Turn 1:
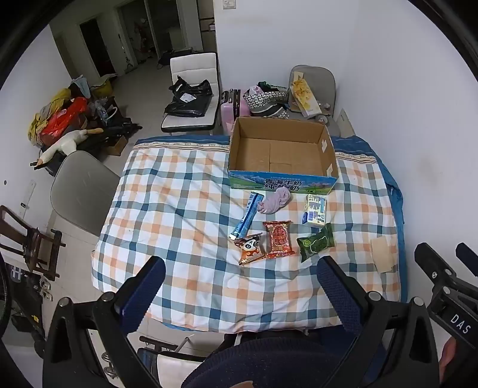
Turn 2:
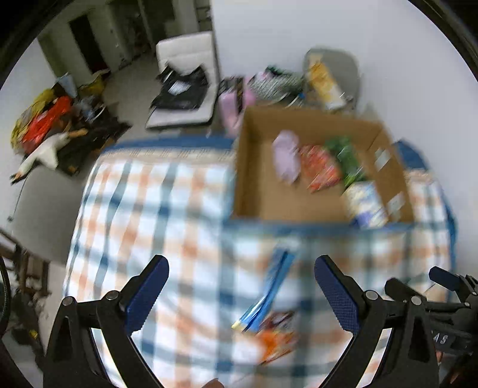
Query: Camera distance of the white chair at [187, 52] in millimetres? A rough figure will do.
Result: 850 millimeters.
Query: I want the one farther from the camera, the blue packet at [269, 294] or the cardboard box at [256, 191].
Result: The cardboard box.
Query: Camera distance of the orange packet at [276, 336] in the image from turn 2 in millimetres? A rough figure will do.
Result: 262 millimeters.
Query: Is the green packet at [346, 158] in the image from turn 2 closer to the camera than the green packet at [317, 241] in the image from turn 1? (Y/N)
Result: Y.
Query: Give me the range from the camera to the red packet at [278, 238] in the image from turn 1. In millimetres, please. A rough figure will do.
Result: 509 millimeters.
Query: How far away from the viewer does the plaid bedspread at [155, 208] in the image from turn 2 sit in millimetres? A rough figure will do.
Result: 375 millimeters.
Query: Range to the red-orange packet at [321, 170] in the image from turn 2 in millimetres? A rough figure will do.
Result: 367 millimeters.
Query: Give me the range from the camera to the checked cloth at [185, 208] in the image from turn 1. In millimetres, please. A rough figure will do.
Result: 569 millimeters.
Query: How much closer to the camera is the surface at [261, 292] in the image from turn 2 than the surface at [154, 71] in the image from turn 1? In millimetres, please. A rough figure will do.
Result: 2462 millimeters.
